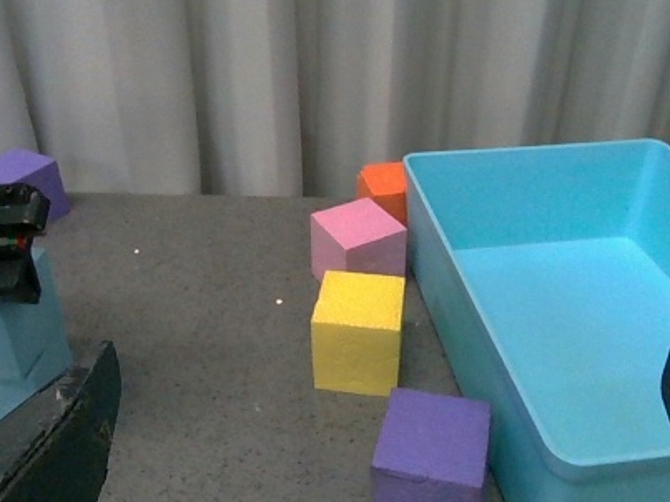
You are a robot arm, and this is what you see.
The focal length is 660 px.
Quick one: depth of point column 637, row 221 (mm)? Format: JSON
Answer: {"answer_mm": 618}
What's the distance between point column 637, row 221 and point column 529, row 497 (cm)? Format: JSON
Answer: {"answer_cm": 35.9}
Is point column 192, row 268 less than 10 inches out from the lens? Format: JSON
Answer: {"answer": false}
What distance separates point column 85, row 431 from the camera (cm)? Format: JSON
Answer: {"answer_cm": 8.7}
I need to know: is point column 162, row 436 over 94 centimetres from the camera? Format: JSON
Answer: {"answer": false}
